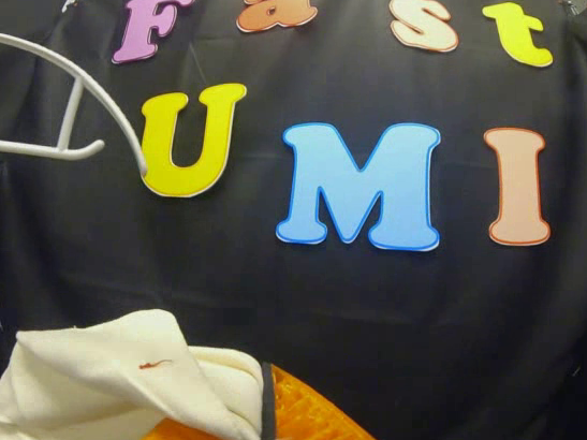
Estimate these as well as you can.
(1) What's the distance to the spot at <524, 216> from the camera position? (Unit: inches) A rough figure will do. Leave out the unit.
Solution: 27
(2) What's the distance to the spot at <547, 281> from the camera position? (Unit: inches) A rough figure will do. Leave out the unit.
Solution: 26
(3) What's the distance to the spot at <130, 253> from the camera position? (Unit: inches) A rough figure will do. Leave out the unit.
Solution: 32
